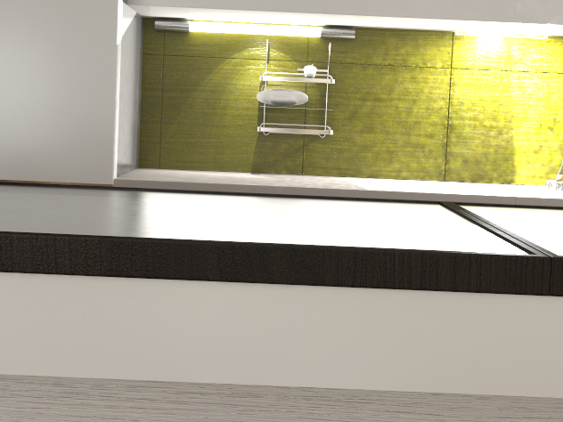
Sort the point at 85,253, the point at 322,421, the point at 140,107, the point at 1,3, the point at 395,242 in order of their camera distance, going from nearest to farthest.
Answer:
the point at 85,253 < the point at 395,242 < the point at 322,421 < the point at 1,3 < the point at 140,107

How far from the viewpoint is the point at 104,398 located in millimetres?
1311

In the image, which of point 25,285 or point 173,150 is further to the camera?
point 173,150

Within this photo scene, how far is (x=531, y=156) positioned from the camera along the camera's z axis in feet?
9.47

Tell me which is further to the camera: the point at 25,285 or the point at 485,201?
the point at 485,201

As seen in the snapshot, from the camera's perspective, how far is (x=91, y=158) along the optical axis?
7.88 feet

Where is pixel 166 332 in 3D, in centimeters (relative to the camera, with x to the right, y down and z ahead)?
(-16, 17, 109)

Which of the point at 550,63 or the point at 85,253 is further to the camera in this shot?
the point at 550,63

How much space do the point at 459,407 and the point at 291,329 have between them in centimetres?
39

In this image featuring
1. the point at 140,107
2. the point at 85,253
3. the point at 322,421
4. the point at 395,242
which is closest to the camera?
the point at 85,253

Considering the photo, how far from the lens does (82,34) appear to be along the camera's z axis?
235 cm

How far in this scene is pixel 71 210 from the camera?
1346mm

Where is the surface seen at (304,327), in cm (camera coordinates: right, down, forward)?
(3, 16, 109)

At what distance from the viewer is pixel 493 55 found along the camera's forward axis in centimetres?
284

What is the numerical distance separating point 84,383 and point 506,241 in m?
0.71

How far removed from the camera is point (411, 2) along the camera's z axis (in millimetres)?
2484

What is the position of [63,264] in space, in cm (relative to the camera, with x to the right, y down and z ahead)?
(-29, 7, 107)

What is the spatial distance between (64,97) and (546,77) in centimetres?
170

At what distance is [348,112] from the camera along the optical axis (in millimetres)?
2858

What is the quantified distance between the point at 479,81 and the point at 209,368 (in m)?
2.05

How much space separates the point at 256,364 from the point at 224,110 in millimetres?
1856

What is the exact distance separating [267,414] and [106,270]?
41 cm

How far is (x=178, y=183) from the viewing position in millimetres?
2419
